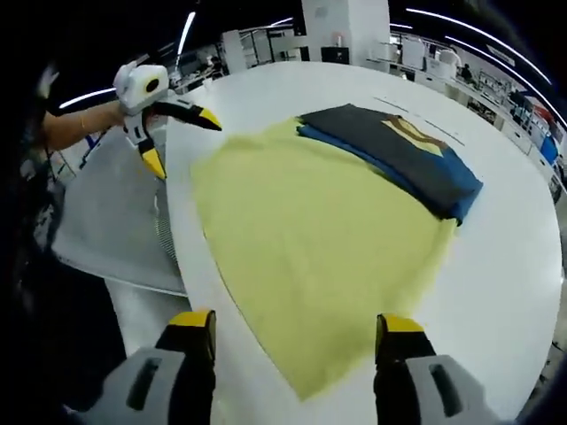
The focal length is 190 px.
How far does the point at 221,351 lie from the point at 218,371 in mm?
20

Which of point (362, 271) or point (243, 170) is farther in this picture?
point (243, 170)

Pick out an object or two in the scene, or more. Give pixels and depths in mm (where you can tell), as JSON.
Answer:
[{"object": "yellow template", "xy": [310, 239], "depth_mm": 179}, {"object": "white desk", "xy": [514, 266]}, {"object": "folded dark garment", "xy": [399, 152], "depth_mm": 237}]

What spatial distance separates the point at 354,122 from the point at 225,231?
0.972 feet

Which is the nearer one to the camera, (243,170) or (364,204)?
(364,204)

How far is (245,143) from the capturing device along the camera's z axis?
0.301m

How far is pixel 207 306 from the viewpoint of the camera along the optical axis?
15.4 centimetres

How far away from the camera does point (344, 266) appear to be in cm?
15.9

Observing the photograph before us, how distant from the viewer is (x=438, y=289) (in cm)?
13.0

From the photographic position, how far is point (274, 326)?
0.453 feet

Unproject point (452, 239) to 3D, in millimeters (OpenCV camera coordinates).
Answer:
(180, 13, 154)

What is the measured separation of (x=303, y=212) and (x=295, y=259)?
2.18 inches

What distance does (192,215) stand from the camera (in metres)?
0.224

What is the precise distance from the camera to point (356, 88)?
46.6 centimetres

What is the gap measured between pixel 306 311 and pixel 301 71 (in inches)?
43.05

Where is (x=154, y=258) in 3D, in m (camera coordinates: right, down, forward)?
(-0.163, 0.037, 0.175)

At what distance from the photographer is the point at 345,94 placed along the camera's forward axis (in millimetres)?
429

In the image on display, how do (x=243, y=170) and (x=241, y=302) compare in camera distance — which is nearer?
(x=241, y=302)
